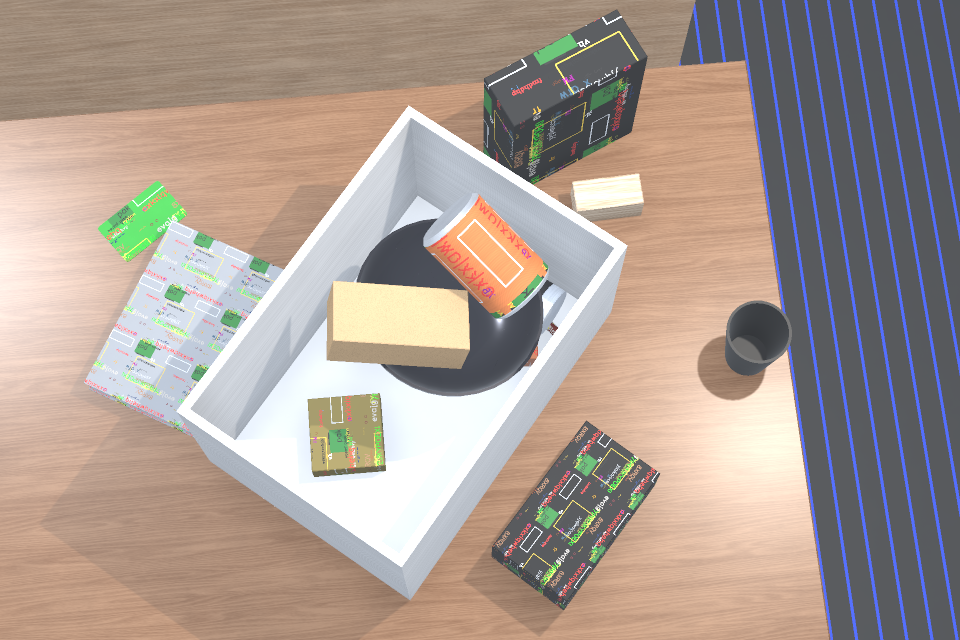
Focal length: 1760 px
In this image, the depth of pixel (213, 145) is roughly 1.97 metres.
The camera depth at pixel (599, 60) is 1.79 metres.
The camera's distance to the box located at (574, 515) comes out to 1.78 metres.
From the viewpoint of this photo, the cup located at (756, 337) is 1.91 metres away.
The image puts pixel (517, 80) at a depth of 1.78 metres.
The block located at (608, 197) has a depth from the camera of 1.91 metres.
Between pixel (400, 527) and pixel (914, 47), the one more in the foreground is pixel (400, 527).
